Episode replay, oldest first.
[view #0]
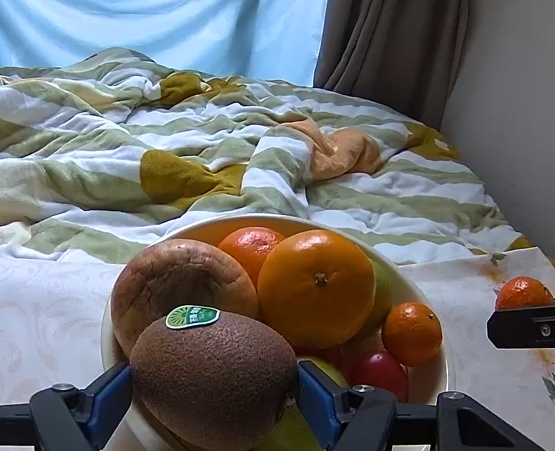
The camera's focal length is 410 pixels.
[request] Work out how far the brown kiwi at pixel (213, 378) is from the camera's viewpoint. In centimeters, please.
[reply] Roughly 12 cm.
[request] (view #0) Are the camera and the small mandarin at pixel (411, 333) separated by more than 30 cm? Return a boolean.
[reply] false
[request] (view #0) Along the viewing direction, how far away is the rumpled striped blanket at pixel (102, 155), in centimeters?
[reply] I'd estimate 63 cm.
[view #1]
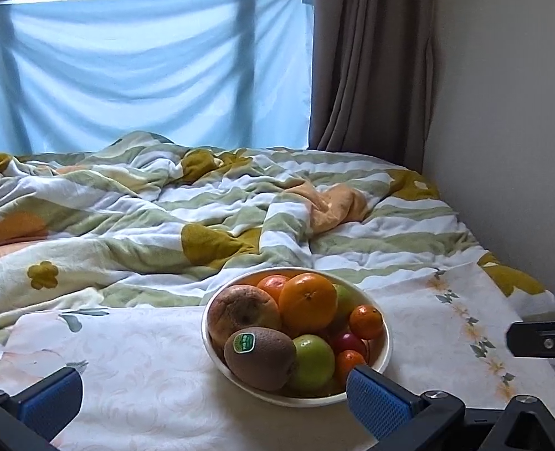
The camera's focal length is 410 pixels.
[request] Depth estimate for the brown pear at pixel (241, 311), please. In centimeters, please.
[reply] Roughly 37 cm.
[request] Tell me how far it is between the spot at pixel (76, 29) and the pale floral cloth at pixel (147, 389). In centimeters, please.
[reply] Just about 142 cm.
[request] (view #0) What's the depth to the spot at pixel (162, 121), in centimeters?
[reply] About 88 cm from the camera.
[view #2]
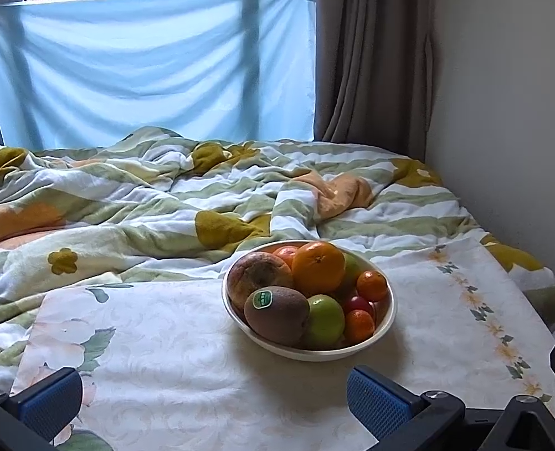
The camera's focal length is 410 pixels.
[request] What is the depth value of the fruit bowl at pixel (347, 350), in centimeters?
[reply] 38 cm, roughly.
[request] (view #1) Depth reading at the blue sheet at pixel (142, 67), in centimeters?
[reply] Looks like 141 cm.
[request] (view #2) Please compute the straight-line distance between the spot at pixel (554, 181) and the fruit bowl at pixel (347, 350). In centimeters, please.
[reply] Just about 90 cm.
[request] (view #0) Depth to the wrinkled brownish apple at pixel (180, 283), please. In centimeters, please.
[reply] 17 cm from the camera.
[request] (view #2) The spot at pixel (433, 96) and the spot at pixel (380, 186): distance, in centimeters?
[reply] approx 56 cm
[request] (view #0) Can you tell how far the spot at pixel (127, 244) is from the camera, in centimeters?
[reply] 53 cm or so.
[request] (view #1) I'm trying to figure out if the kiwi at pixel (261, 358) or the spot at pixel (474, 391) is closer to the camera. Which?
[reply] The kiwi at pixel (261, 358) is closer to the camera.
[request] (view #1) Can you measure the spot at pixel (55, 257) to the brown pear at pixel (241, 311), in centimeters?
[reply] My estimate is 56 cm.
